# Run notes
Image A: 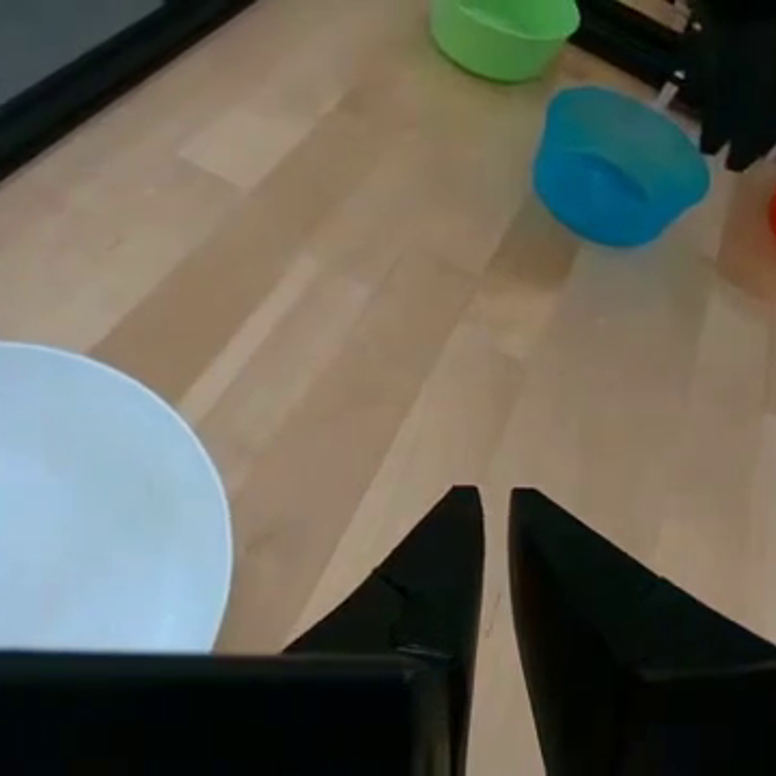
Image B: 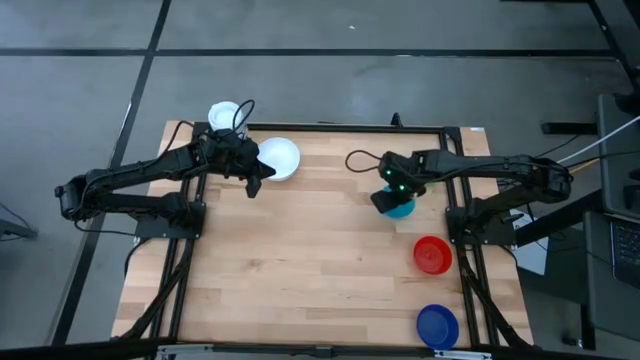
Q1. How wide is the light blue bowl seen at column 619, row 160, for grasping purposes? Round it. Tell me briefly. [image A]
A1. The light blue bowl seen at column 619, row 160 is roughly 4 inches across.

